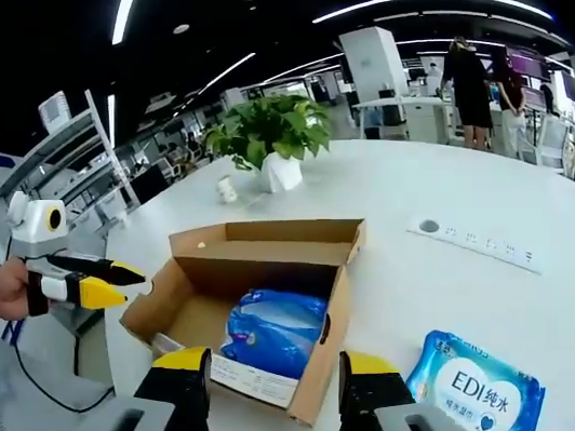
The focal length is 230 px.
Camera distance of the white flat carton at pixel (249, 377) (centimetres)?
About 16.6 cm from the camera.

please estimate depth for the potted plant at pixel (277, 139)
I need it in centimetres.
The camera is 58.3 cm from the potted plant at pixel (277, 139).

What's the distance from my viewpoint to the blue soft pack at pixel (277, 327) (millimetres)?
211 mm.

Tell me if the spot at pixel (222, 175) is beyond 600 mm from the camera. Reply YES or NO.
YES

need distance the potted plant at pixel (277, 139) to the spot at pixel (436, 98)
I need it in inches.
About 128.8 in, straight-line.

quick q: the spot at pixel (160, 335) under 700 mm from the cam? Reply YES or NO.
YES

